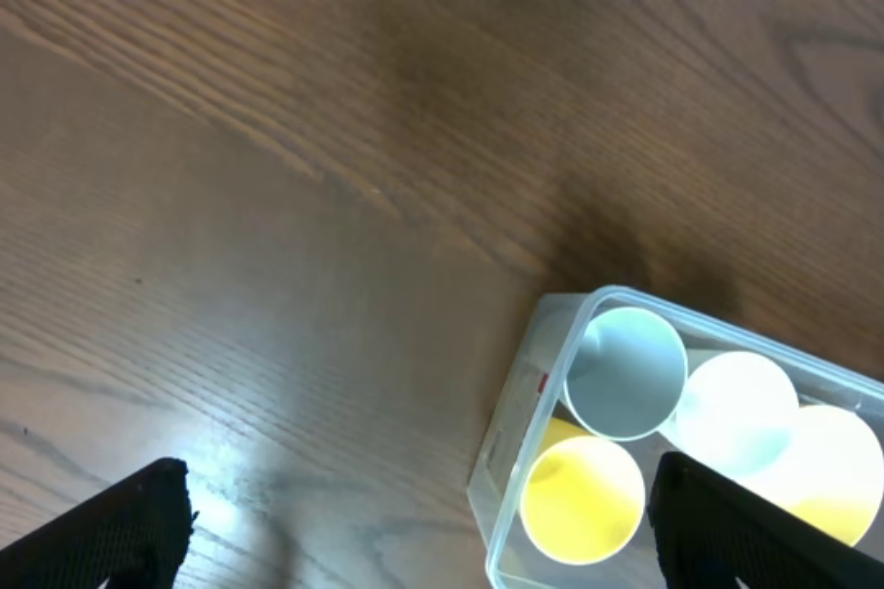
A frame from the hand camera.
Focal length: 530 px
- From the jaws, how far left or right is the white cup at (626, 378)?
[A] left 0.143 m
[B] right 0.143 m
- [B]
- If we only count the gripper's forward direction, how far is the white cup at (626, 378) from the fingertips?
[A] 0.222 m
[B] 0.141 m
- [A]
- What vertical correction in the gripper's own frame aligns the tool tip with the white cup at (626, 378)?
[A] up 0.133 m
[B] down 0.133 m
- [B]
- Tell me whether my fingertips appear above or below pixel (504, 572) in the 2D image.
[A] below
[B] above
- [B]
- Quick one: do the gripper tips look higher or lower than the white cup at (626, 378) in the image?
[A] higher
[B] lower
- [B]
